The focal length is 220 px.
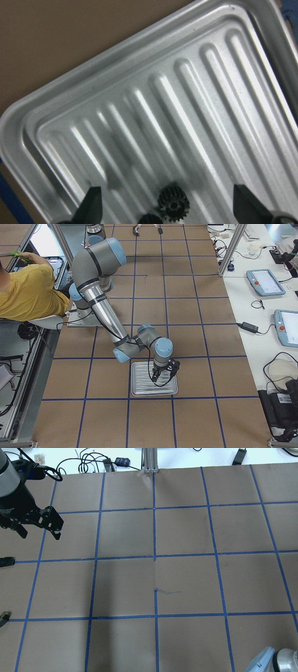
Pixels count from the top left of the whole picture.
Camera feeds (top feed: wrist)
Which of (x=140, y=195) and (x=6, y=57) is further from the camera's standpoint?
(x=140, y=195)

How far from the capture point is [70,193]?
6.17 inches

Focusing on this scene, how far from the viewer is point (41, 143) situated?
0.150m

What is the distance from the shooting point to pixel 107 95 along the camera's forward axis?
0.150m

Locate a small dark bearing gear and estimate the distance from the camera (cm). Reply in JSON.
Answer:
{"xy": [173, 204], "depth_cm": 15.8}

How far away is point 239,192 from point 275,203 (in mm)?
65

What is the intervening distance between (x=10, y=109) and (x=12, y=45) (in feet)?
0.141

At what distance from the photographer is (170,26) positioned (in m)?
0.144

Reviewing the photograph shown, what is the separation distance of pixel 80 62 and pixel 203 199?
0.448ft

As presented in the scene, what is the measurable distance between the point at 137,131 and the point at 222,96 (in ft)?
0.219

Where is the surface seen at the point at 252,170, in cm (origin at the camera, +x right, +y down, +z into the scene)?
(8.1, 4.5, 16.8)

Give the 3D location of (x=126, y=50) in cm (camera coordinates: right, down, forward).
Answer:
(-1.5, -4.1, 14.2)

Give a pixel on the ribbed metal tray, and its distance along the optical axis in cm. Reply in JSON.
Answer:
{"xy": [93, 70], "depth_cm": 14.3}

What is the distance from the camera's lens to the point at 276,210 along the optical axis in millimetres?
175

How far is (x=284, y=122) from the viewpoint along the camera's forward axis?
0.165 m

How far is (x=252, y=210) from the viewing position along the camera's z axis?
0.381 feet

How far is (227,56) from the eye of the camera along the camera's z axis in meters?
0.153

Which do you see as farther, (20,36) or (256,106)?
(256,106)
